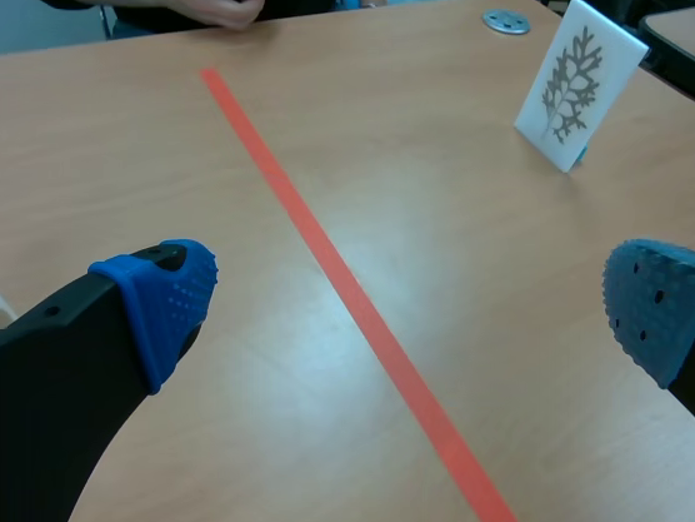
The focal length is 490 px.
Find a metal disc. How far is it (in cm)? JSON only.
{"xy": [506, 20], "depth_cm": 72.8}
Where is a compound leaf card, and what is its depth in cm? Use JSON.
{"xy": [575, 87], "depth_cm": 47.8}
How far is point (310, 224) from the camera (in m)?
0.422
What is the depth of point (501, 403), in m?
0.339
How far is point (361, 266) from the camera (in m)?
0.400
